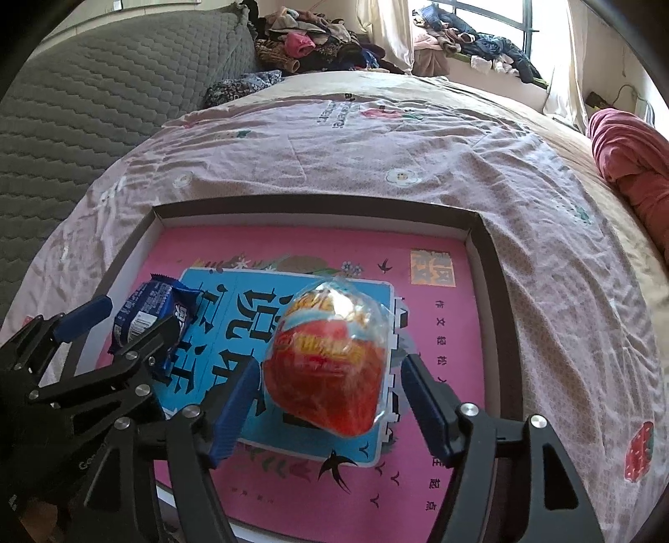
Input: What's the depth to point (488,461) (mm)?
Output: About 48 mm
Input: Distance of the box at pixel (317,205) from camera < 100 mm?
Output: No
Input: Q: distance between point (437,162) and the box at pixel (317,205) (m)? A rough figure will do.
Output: About 0.16 m
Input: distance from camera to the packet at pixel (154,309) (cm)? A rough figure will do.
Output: About 14 cm
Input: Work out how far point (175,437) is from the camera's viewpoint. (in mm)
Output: About 55 mm
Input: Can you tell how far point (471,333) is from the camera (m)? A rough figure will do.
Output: About 0.14 m
